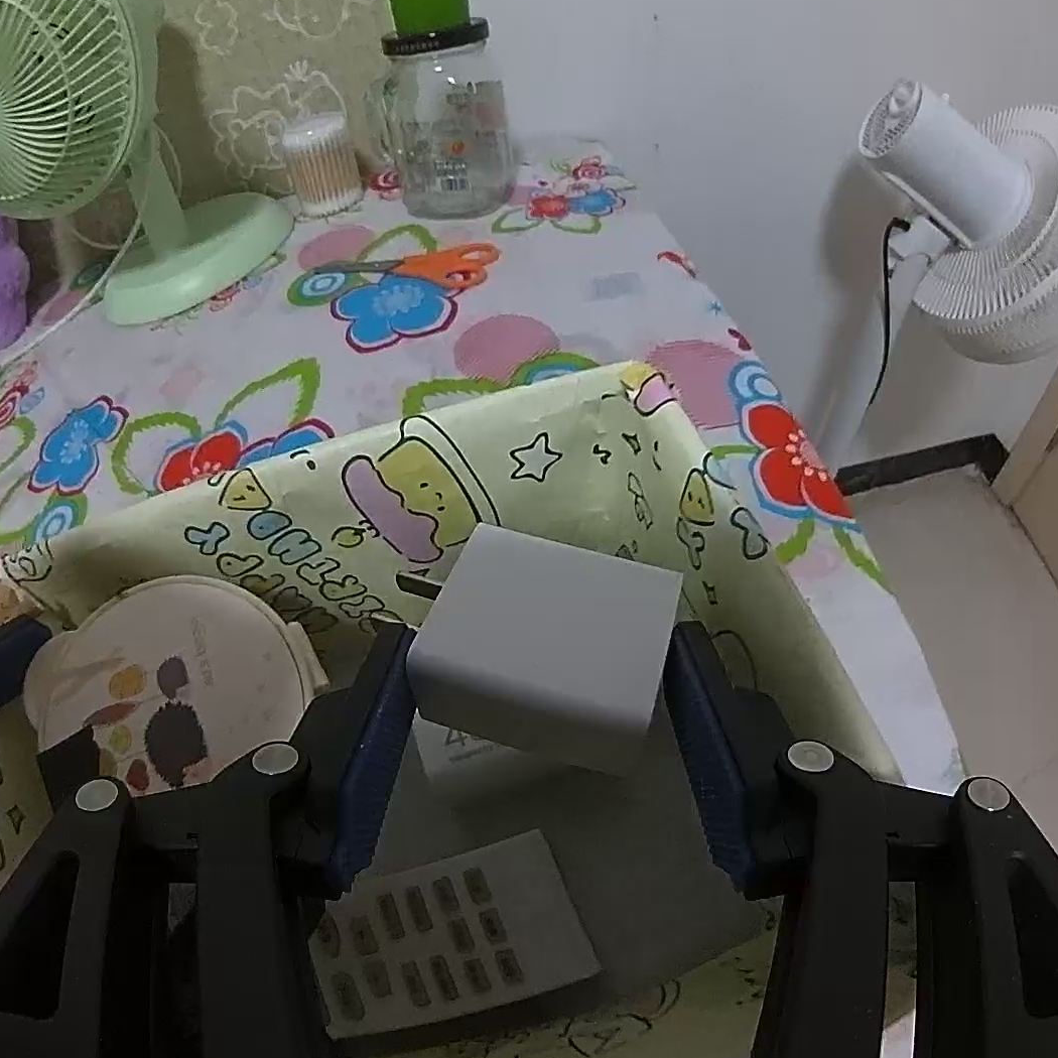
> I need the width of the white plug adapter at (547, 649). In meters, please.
0.04 meters.
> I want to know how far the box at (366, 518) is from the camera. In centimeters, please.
15 centimeters.
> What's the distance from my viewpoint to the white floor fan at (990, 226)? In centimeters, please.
41 centimeters.
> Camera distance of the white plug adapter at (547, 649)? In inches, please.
4 inches.
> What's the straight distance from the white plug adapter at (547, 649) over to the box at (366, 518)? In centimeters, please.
7 centimeters.
